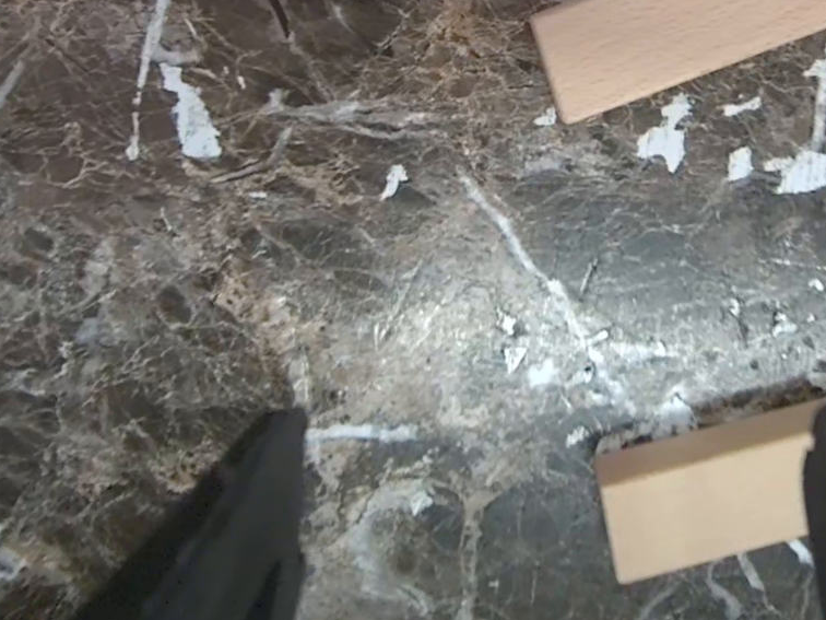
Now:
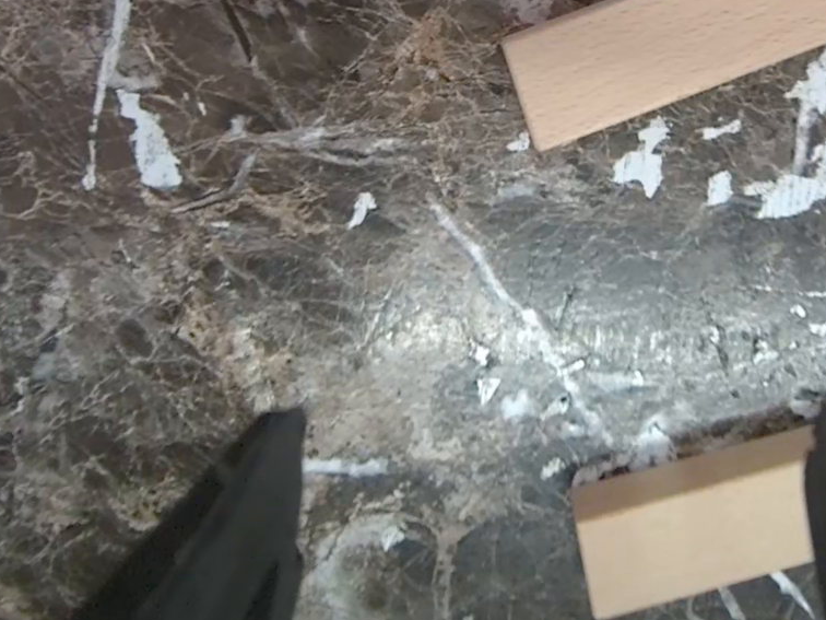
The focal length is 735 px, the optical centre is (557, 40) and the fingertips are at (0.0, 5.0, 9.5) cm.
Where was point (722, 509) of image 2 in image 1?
[740, 478]
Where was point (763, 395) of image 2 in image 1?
[781, 367]
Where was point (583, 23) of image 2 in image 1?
[609, 1]
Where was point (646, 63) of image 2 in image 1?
[669, 40]
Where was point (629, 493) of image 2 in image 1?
[651, 462]
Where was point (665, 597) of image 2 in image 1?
[686, 564]
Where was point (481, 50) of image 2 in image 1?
[509, 28]
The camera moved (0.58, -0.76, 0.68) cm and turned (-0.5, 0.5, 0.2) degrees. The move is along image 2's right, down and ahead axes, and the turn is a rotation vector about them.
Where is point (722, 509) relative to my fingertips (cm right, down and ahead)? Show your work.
In image 1: (740, 478)
Lens distortion: small
With the camera's turn undone = (740, 478) rotated by (0.5, -0.5, -0.2) degrees = (734, 468)
Parallax in y = 468 - 509 = -41 px
Pixels from centre = 468 - 40 = 428 px
Depth = (focal length * move down - pixels from centre * move ahead) / parallax = (735 * (-0.76) - 428 * 0.68) / (-41) = (-558.6 - 291.04) / (-41) = -849.64 / (-41) = 20.7 cm
Right of the camera ~ 4.7 cm
Down from the camera ~ 12.4 cm
From the fingertips = (right, down, depth) - fingertips = (4.7, 12.4, 20.7) - (0.0, 5.0, 9.5) = (4.7, 7.4, 11.2) cm
Would closing now pinch that exact spot? no
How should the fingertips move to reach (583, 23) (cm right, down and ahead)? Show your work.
In image 1: (609, 1)
Lens distortion: small, but non-square pixels can throw off triangulation
Depth ~ 19.2 cm
Right of the camera = (x - centre x) * depth / focal length = (583 - 557) * 19.2 / 735 = 0.7 cm
Down from the camera = (y - centre y) * depth / focal length = (23 - 40) * 19.2 / 735 = -0.4 cm
From the fingertips = (right, down, depth) - fingertips = (0.7, -0.4, 19.2) - (0.0, 5.0, 9.5) = (0.7, -5.4, 9.7) cm
Would closing now pinch that exact spot? no
